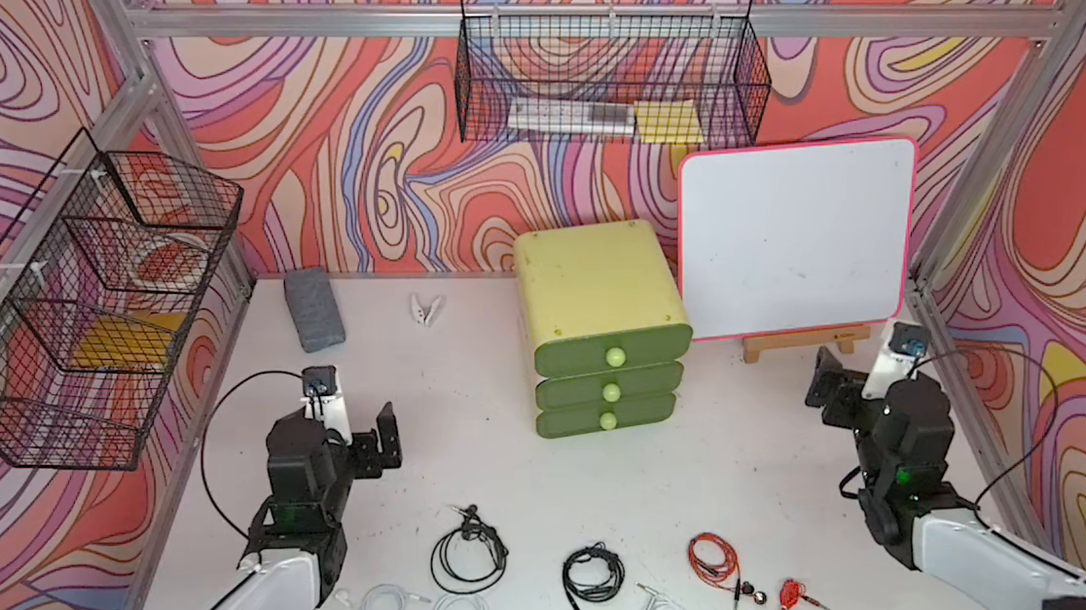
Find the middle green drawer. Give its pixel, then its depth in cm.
(650, 380), 93.4 cm
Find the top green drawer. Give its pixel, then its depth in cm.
(672, 343), 87.5 cm
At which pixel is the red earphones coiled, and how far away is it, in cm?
(715, 561), 90.9 cm
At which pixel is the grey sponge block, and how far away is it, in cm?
(312, 298), 116.1 cm
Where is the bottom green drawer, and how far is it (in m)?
(633, 413), 1.005 m
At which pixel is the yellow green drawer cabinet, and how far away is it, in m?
(607, 330), 0.862 m
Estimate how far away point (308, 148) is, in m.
1.074
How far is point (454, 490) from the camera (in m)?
0.979
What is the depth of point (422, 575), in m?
0.898
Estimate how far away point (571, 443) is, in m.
0.999
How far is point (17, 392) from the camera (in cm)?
70.3
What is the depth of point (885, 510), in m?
0.677
